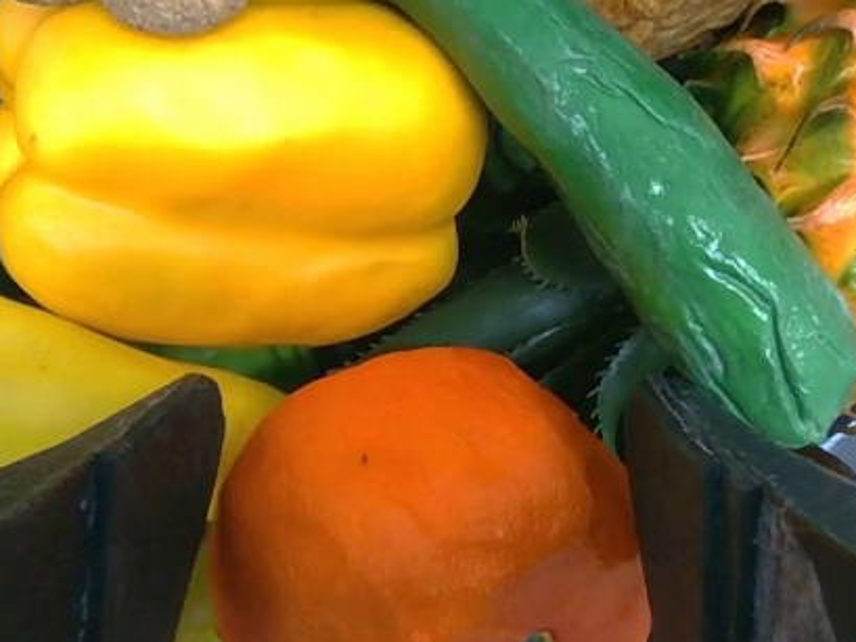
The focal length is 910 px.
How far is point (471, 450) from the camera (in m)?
0.122
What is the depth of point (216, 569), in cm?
13.5
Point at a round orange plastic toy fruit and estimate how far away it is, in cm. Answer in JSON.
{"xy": [430, 565], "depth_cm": 11.4}
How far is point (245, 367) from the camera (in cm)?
16.7
